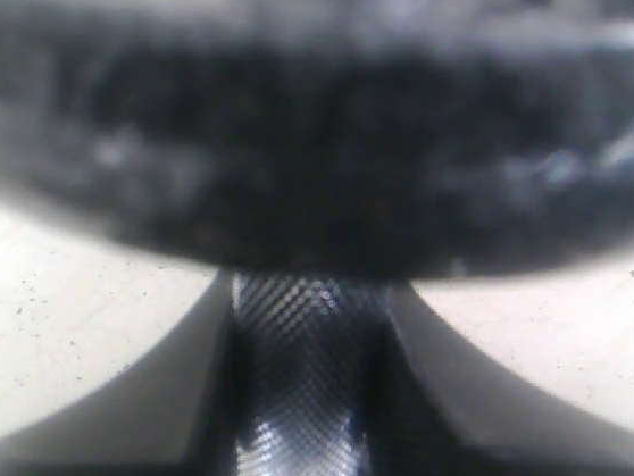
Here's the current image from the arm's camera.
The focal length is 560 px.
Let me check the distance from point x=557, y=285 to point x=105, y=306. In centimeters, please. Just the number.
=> 17.9
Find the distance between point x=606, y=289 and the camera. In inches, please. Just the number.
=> 9.5
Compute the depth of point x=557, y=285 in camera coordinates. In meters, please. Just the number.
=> 0.237
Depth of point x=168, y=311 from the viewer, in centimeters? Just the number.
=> 20.7
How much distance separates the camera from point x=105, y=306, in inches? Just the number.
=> 8.0
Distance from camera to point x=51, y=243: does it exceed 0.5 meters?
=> no
